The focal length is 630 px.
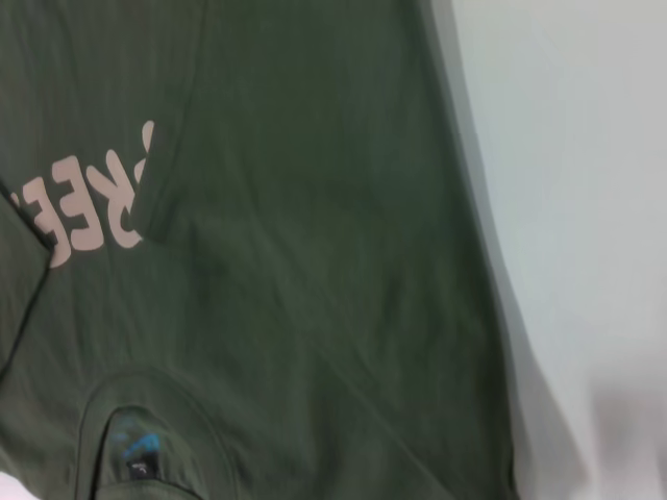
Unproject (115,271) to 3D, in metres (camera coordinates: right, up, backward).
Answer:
(-0.126, -0.010, -0.357)

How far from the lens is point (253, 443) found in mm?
299

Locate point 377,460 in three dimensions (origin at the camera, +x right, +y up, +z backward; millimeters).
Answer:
(15, -84, -256)

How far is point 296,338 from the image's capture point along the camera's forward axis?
10.75 inches

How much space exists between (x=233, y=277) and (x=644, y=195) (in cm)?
17.9

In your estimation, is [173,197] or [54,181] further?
[54,181]

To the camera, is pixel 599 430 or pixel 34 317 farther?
pixel 34 317

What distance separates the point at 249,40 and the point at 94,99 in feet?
0.403

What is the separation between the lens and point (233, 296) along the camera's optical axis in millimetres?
297

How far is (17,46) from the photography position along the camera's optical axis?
393 millimetres

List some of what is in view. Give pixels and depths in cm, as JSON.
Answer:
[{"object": "shirt", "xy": [314, 261], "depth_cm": 25.9}]

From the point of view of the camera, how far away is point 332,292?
0.253 metres

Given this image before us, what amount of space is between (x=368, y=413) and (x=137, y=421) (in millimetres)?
166

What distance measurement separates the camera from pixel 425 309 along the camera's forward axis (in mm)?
231

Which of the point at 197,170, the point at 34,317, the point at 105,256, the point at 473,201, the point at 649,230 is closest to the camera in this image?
the point at 649,230

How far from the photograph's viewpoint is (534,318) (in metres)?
0.209

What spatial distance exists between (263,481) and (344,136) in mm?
166

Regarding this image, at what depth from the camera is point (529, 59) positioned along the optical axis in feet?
0.651
